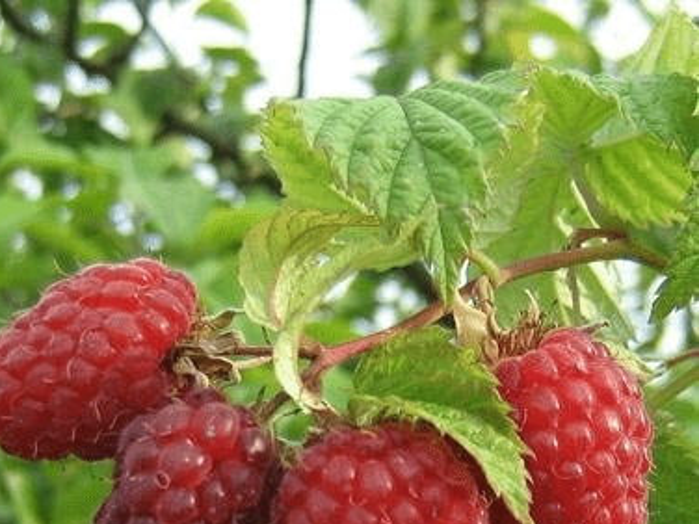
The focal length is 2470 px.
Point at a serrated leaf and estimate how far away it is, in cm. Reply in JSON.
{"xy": [393, 160], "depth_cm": 21.3}
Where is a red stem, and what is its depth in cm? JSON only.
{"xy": [467, 290], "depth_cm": 23.3}
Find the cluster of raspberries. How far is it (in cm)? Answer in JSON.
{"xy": [320, 510], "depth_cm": 21.0}
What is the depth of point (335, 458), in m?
0.213
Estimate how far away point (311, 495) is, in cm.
21.1
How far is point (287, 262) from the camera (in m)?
0.223
